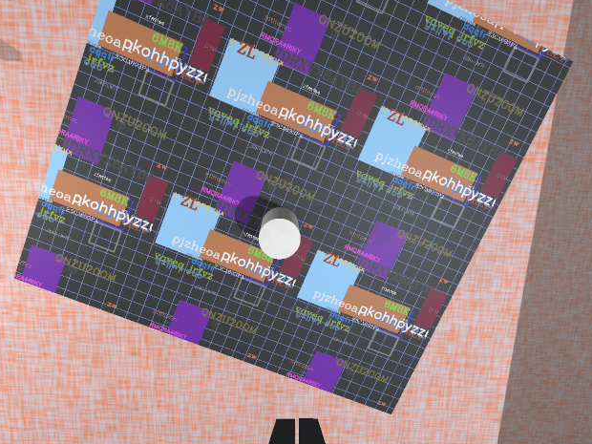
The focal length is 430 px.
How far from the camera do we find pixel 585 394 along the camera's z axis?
1.294 metres

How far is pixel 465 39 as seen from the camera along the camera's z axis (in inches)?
15.93

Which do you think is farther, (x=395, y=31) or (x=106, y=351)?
(x=106, y=351)

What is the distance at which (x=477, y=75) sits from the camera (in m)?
0.412

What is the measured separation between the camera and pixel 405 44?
0.404m

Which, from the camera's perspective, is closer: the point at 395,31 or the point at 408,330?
the point at 395,31

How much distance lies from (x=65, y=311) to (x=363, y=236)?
0.315m

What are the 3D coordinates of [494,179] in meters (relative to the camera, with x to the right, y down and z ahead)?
(0.198, -0.042, 0.433)

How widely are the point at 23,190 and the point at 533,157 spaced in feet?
1.641

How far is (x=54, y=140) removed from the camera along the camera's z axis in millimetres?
413

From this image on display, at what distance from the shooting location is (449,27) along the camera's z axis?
40.2 centimetres

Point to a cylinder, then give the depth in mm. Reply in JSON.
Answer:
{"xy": [280, 233], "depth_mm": 379}

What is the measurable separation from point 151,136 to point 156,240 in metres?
0.102

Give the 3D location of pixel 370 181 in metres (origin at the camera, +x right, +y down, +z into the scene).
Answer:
(0.074, -0.040, 0.429)

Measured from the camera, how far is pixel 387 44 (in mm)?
404

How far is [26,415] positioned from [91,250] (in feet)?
0.669

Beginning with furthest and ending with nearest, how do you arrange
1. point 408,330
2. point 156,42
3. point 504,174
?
point 408,330 → point 504,174 → point 156,42

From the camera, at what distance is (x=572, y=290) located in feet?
4.016
